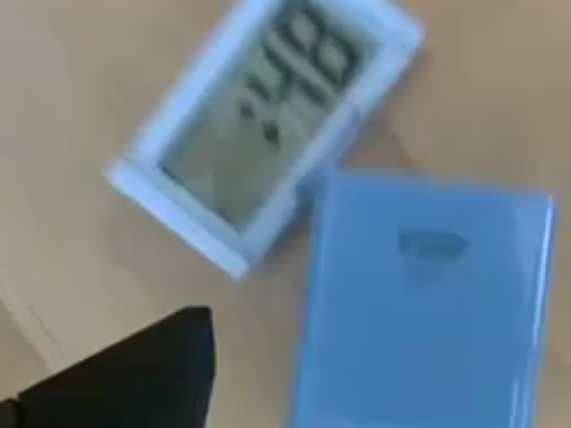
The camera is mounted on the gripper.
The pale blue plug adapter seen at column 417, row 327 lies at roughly 135 mm from the camera.
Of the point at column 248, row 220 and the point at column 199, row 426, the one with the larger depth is the point at column 248, row 220.
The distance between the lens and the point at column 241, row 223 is 161 mm.
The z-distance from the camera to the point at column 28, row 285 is 177 mm.
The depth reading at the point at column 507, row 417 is 132 mm.
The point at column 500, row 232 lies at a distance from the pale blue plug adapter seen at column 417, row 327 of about 23 mm.
